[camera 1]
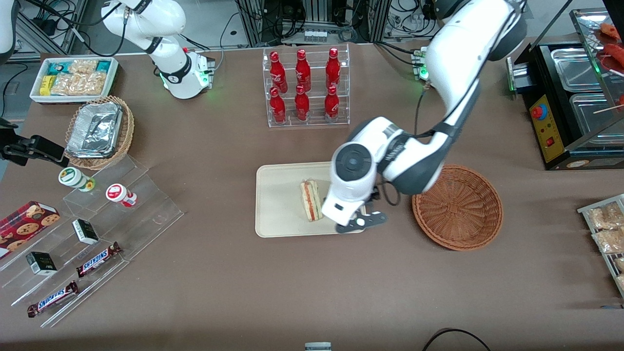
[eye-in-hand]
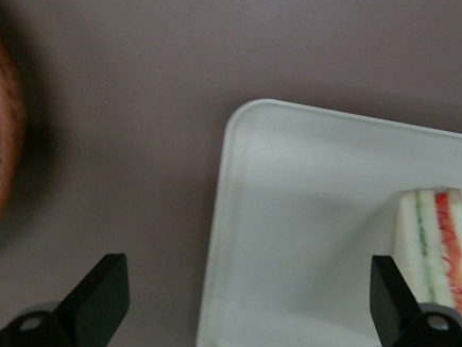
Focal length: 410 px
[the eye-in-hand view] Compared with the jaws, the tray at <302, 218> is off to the right.
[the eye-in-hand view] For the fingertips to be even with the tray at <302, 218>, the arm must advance 18 centimeters.
